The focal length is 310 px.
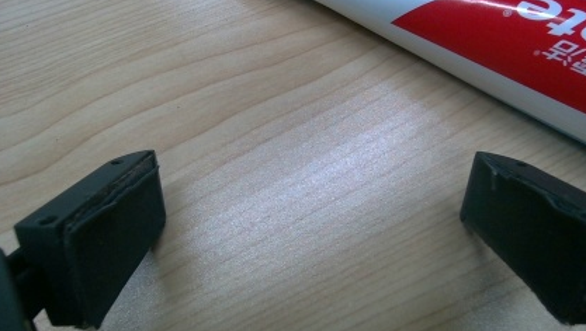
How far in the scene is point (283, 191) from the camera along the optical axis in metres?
0.102

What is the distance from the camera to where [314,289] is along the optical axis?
0.297 feet

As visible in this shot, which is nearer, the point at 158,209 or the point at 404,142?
the point at 158,209

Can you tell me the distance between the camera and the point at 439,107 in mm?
116

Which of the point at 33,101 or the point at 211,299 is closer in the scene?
the point at 211,299

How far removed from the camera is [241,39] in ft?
0.413

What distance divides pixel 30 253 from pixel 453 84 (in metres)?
0.136

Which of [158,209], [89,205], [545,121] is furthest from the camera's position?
[545,121]

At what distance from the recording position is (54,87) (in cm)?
11.6

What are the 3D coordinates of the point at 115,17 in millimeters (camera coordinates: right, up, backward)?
(-76, 63, -130)

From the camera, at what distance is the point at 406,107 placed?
0.115 meters

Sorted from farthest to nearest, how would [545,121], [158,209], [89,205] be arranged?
[545,121] → [158,209] → [89,205]

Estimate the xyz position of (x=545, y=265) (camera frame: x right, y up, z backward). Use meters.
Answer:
(0.050, -0.020, -0.060)

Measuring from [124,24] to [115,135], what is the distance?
5.3 cm

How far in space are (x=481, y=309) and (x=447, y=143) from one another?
5.5 centimetres

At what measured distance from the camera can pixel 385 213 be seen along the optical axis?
0.100 metres

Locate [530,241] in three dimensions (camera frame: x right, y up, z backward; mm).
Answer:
(49, -16, -62)

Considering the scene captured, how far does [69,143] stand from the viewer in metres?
0.107

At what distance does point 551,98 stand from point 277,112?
90mm

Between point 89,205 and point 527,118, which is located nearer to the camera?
point 89,205

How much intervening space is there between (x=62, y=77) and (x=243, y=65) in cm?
7.0

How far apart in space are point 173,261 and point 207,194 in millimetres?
23

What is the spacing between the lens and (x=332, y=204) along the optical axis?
0.100m
